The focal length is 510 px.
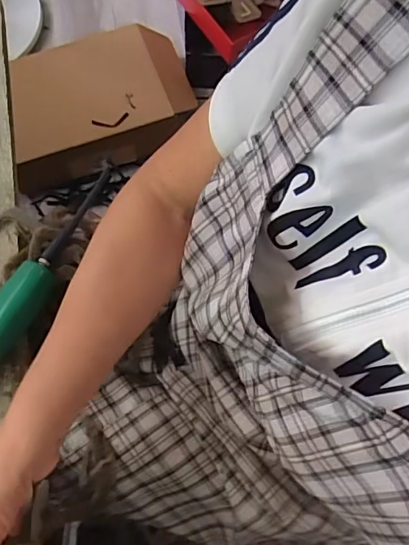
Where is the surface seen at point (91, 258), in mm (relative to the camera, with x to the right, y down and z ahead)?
(-85, -11, 383)

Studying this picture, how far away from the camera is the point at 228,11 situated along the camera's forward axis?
3.312ft

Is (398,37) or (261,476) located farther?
(261,476)

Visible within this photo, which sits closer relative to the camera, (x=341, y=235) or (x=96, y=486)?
(x=341, y=235)

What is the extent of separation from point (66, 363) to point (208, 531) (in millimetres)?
282

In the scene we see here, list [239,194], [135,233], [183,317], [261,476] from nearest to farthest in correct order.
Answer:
[239,194] → [135,233] → [261,476] → [183,317]

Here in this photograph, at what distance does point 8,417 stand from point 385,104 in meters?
0.313

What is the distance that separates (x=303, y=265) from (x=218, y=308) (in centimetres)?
5.6

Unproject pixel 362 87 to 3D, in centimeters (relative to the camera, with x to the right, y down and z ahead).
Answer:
(7.4, -8.8, 24.3)

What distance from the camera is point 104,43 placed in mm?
1061

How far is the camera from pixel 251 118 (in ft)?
1.006

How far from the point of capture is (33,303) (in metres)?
0.488

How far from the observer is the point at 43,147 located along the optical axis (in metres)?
1.106

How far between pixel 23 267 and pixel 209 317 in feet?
0.796

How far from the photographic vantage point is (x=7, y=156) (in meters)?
0.553

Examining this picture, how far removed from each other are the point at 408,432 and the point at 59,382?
9.02 inches

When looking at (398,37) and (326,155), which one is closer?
(398,37)

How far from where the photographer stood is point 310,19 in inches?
10.09

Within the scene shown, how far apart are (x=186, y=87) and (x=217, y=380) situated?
3.012 feet

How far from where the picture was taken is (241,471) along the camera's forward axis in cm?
48.5

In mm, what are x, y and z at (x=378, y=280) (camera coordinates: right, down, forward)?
(86, 4, 262)

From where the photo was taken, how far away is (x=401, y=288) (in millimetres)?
256

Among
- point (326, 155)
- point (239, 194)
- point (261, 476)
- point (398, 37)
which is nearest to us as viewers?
point (398, 37)
